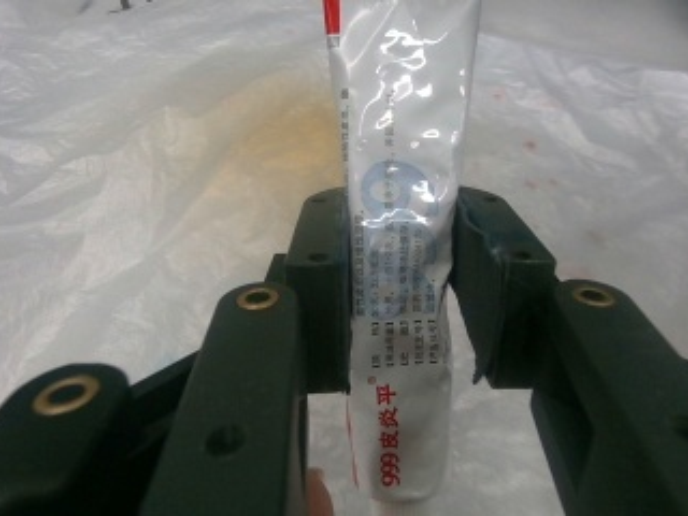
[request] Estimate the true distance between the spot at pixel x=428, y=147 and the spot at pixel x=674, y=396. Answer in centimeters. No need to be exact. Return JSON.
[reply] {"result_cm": 6}
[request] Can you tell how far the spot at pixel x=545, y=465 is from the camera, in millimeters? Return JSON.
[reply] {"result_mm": 136}
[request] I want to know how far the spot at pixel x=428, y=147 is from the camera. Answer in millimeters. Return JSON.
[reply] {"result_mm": 86}
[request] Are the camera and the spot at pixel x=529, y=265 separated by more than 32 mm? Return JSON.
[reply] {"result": true}
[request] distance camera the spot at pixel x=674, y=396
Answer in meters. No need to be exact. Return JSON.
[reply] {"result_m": 0.05}
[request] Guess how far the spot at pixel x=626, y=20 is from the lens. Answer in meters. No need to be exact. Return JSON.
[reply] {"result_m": 0.28}
